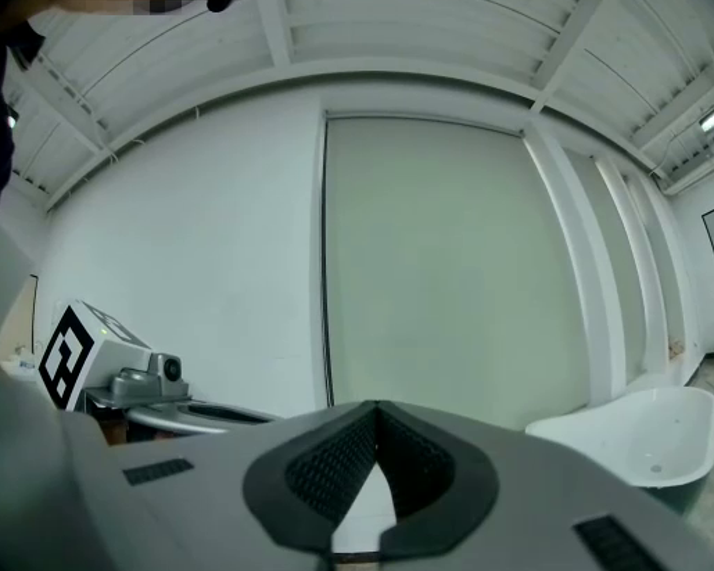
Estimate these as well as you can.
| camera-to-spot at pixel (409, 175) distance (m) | 1.170 |
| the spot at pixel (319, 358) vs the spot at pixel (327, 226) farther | spot at pixel (327, 226) |
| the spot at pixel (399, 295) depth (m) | 1.002 |
